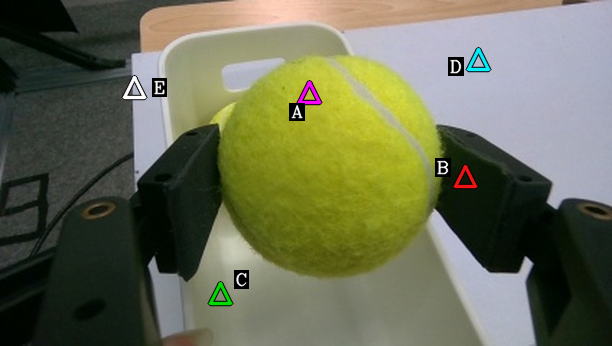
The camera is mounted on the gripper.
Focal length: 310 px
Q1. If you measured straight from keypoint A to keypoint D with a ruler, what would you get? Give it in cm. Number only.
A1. 32.0

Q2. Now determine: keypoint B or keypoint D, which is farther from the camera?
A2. keypoint D

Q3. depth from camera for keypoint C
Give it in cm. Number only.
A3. 19.4

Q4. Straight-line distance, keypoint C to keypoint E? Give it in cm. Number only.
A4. 19.2

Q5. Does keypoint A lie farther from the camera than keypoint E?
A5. no

